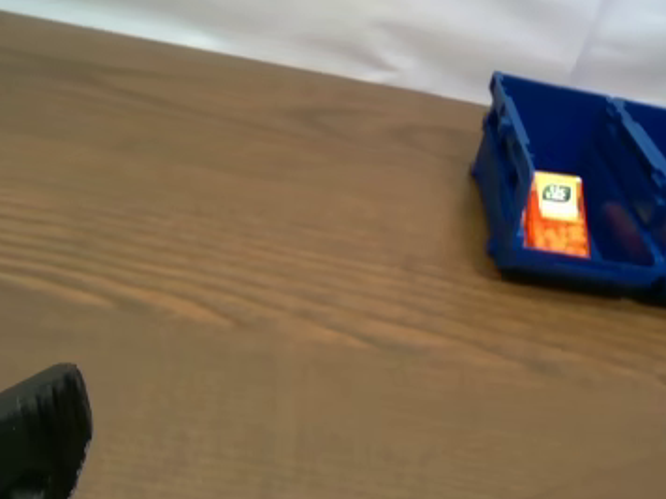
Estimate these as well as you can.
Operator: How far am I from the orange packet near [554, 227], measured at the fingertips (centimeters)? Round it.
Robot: 31 cm
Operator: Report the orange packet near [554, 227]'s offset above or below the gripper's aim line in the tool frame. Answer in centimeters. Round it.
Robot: 12 cm down
